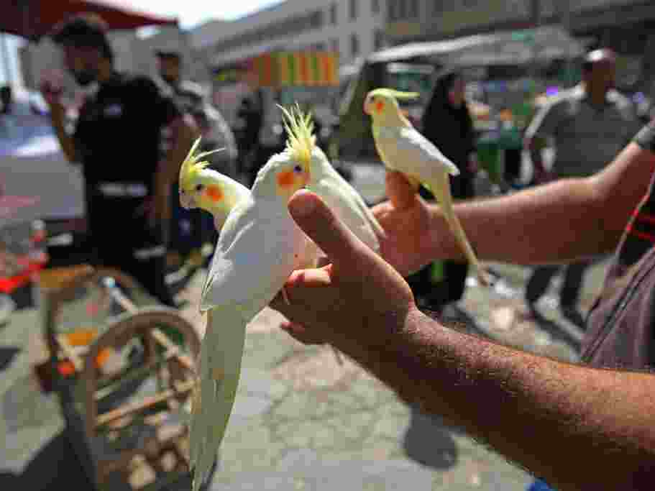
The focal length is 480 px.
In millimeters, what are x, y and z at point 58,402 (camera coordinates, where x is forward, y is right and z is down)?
(2858, -1572, 921)

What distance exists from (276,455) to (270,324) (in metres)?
1.48

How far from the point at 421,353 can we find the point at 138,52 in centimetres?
1003

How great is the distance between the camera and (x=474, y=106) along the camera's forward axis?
9.39 metres

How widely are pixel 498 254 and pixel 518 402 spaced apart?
0.80 m

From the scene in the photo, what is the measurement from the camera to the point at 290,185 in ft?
2.54

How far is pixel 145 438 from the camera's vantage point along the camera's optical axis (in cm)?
220

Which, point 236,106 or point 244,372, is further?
point 236,106

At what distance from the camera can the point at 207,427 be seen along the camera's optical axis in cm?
72

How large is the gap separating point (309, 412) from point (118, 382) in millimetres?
1031

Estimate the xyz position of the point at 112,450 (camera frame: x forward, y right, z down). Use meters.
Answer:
(2.26, -1.00, 0.95)

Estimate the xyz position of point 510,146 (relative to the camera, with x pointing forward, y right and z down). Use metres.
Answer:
(7.51, 2.88, -1.56)

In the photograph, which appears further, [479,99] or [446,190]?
[479,99]

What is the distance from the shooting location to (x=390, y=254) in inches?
44.5

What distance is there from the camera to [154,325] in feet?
6.98

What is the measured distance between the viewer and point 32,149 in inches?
199

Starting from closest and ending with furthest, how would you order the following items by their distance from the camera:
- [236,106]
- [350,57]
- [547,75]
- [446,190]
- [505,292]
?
1. [446,190]
2. [505,292]
3. [236,106]
4. [547,75]
5. [350,57]

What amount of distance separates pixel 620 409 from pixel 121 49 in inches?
396

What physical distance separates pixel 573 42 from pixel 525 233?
39.5 feet

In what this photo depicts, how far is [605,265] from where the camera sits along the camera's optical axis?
4.78 m

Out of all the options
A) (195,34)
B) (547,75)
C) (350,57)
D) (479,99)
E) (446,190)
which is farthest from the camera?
(195,34)

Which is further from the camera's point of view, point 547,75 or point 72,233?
point 547,75

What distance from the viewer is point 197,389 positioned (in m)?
0.76
